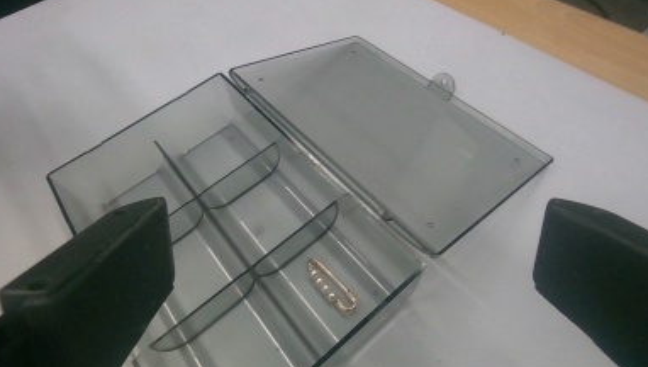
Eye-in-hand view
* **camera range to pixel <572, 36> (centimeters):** 32.8
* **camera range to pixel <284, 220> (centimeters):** 23.0
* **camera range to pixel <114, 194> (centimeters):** 24.8
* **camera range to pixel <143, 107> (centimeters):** 29.9
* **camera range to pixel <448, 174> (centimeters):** 24.1
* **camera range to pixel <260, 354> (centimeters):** 19.1
